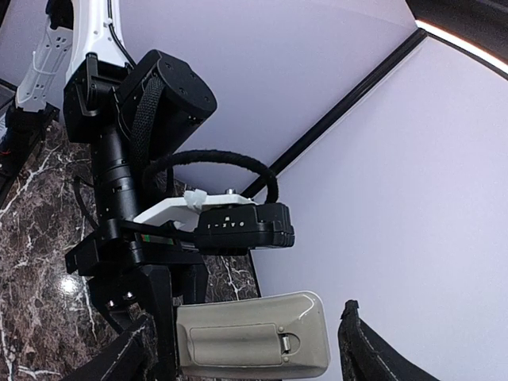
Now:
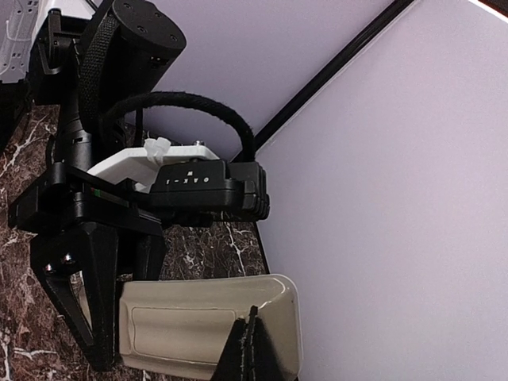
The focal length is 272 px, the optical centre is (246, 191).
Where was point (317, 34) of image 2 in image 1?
[318, 85]
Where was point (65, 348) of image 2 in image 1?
[69, 370]
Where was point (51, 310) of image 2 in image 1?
[57, 333]
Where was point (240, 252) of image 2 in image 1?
[237, 290]
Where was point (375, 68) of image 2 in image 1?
[371, 118]
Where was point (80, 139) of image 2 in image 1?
[120, 187]
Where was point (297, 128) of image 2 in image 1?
[296, 174]
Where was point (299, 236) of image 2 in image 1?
[295, 277]
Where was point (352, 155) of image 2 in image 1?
[347, 202]
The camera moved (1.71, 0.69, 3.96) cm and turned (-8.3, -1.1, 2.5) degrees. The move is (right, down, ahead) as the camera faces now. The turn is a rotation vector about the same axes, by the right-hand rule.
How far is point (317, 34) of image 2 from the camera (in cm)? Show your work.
Same point in image 1: (318, 85)
Lens distortion: too large to triangulate
Depth by eye ≈ 68.8 cm
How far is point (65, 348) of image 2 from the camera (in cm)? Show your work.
Same point in image 1: (69, 370)
Lens distortion: too large to triangulate
Depth by eye ≈ 31.3 cm
